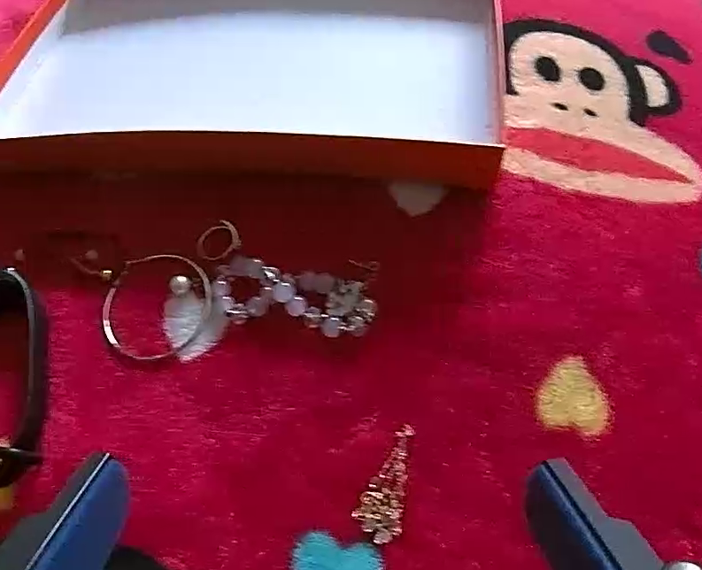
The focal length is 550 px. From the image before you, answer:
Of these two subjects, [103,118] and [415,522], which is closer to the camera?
[415,522]

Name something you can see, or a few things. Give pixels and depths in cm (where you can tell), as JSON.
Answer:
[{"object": "gold dangle earring", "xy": [387, 482], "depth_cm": 17.8}, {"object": "red monkey blanket", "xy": [629, 334], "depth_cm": 19.8}, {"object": "bead bracelet", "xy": [304, 298]}]

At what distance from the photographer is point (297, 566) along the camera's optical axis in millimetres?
166

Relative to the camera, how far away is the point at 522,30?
0.289m

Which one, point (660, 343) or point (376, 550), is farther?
point (660, 343)

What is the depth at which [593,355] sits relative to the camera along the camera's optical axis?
0.195 meters

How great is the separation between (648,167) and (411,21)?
6.08 inches

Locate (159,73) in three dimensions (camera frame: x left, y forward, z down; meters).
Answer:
(0.109, 0.284, -0.123)

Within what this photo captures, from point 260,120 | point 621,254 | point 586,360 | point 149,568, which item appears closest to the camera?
point 149,568

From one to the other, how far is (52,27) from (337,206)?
265mm

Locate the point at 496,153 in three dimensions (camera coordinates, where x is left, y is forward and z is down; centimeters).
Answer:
(-5.8, 20.6, -5.2)

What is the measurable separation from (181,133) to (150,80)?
0.092 m

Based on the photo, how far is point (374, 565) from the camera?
16.5cm

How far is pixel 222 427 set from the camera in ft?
0.623

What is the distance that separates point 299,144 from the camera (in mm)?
217

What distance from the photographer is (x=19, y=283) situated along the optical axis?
205mm

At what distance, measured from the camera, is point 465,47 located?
0.276m

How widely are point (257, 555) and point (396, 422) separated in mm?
68
